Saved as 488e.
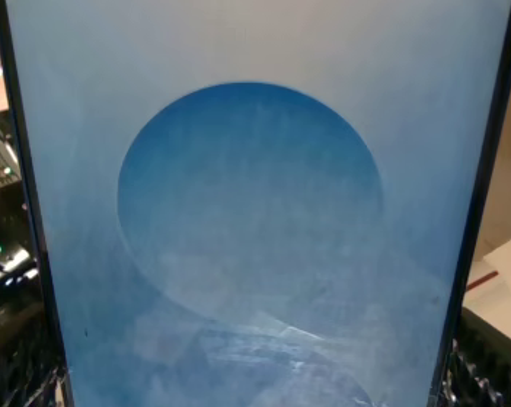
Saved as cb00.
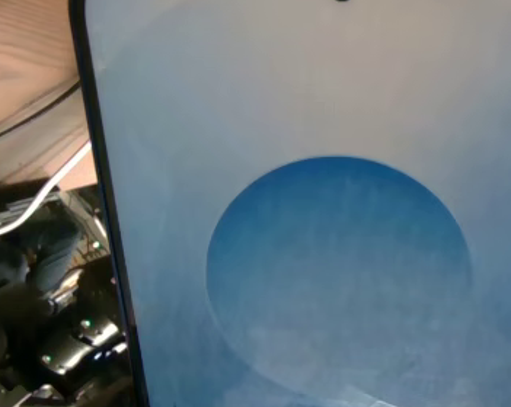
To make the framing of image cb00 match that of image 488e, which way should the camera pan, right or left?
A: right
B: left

A: right

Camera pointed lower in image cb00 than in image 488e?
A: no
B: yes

A: no

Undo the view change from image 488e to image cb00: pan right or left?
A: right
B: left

A: right

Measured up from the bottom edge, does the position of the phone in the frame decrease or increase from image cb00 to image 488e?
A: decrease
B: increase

B: increase

